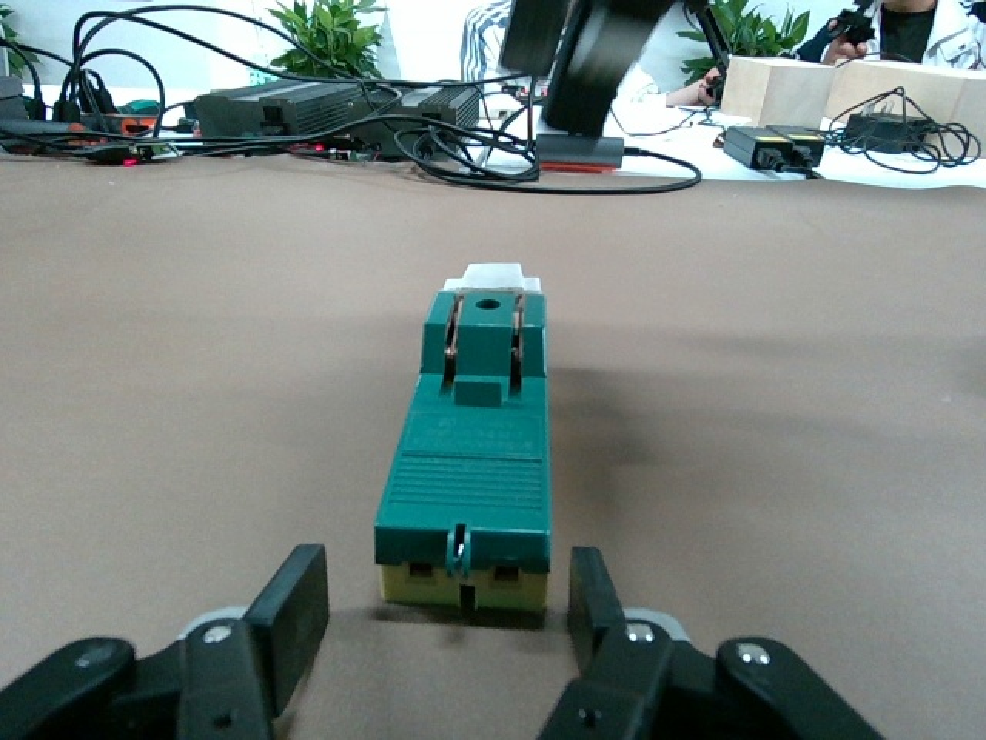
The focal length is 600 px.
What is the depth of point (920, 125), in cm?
75.1
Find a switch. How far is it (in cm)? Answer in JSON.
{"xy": [470, 464], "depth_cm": 16.2}
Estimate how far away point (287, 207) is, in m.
0.47
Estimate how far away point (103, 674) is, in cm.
9.9
